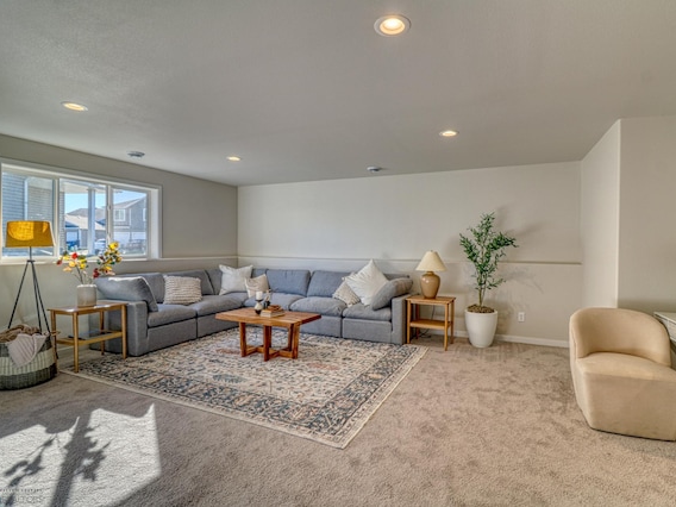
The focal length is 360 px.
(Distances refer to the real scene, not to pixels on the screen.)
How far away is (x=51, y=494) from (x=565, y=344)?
507 cm

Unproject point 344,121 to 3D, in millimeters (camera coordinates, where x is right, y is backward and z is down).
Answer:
(65, -3194, -1182)

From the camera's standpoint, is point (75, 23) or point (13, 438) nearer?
point (75, 23)

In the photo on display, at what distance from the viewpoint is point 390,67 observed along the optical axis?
7.14ft

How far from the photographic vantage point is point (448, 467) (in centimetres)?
201

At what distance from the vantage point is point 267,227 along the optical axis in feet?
21.9

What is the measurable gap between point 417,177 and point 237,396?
12.9ft

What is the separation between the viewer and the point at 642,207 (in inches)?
113

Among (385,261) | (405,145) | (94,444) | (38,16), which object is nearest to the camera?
(38,16)

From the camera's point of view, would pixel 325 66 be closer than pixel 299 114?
Yes

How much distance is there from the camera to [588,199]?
3.99 metres

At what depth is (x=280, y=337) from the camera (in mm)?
4923

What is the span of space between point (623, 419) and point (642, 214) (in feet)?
5.50

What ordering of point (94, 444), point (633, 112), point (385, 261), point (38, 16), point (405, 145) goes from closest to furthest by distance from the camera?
point (38, 16) → point (94, 444) → point (633, 112) → point (405, 145) → point (385, 261)

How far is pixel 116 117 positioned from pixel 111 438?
2562 mm

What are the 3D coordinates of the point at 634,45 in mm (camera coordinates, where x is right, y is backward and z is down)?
(1600, -1836, -1118)

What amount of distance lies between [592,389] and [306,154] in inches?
143

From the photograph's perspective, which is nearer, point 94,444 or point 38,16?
point 38,16

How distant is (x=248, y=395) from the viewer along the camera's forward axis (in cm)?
300

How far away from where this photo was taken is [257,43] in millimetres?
1951

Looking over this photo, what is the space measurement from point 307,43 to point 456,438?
257 centimetres

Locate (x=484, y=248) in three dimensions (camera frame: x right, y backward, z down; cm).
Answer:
(204, -481, -7)

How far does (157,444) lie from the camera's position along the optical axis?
2302mm
